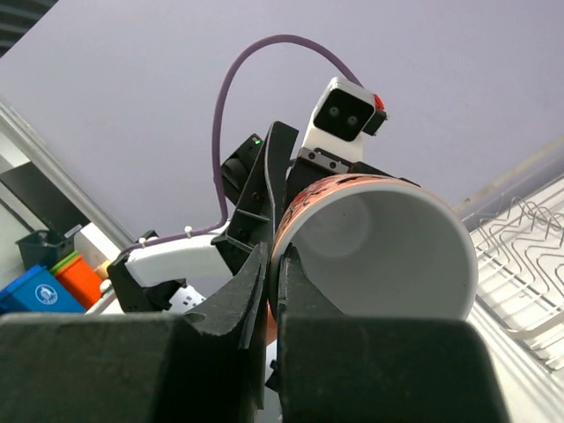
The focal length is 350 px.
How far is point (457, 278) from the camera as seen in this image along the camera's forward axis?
13.9cm

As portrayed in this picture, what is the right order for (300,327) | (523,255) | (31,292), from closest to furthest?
(300,327)
(523,255)
(31,292)

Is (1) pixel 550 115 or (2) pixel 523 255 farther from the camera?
(1) pixel 550 115

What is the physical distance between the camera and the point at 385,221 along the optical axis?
0.186 meters

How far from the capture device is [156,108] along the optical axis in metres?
0.703

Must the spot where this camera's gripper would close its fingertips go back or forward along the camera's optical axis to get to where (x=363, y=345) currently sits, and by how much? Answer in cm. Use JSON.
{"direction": "back", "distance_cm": 11.7}

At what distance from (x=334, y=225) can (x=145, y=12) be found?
657mm

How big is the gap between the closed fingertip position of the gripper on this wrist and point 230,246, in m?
0.265

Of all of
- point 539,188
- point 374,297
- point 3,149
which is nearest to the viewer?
point 374,297

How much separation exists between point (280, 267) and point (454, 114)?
0.692m

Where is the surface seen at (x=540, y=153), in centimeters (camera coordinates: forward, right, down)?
(70.6, 51.9, -11.5)

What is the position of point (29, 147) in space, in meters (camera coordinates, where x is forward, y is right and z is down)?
(0.716, -0.544, -0.130)

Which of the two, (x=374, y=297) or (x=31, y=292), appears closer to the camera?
(x=374, y=297)

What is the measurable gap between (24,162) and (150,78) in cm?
40.2

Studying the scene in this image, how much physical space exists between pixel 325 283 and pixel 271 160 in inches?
4.11

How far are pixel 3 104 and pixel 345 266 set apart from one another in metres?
0.846

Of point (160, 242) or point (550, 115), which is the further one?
point (550, 115)

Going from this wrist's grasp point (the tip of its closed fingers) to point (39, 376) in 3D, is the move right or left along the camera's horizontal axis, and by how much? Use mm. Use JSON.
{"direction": "left", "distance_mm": 17}

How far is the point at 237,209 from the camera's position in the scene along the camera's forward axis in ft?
0.868

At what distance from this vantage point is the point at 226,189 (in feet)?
1.252

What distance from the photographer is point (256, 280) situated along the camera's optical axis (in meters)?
0.102

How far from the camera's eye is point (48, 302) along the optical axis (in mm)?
2289

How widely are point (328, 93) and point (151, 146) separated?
1.812ft

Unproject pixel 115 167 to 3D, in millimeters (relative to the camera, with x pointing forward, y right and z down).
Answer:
(749, -379, -91)

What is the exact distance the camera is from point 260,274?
0.109m

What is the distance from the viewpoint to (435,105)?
2.249ft

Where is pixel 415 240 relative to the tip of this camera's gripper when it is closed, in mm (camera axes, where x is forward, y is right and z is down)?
(16, 66, -4)
